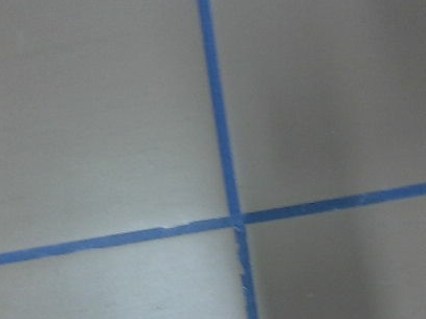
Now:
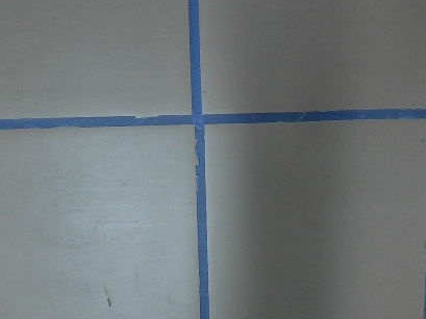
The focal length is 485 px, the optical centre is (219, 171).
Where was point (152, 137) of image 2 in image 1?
[185, 248]
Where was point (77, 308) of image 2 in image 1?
out of view
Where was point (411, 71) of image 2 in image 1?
out of view
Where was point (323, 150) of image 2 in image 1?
[395, 236]
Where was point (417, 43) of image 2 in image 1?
out of view
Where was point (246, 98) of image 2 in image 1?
[290, 188]
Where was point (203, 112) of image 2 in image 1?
[242, 211]
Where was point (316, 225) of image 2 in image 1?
out of view
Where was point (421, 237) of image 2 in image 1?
out of view
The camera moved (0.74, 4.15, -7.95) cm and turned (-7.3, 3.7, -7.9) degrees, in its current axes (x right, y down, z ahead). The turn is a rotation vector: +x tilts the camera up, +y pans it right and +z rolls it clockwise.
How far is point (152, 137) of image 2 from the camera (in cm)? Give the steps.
Match in image 1: (185, 248)
Lens distortion: small
Without the rotation = (185, 248) rotated by (7.3, -3.7, 7.9) degrees = (148, 179)
Shift in y = 179 − 137 = 42 px
Pixels from centre = 179 − 171 = 8 px
Depth = (focal length × move down − pixels from centre × move ahead) ÷ shift = (485 × 4.15 − 8 × (-7.95)) ÷ 42 = (2012.75 − (-63.6)) ÷ 42 = 2076.35 ÷ 42 = 49.4 cm
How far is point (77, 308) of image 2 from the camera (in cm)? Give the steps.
Match in image 1: out of view, so can't triangulate
Depth ≈ 52.4 cm
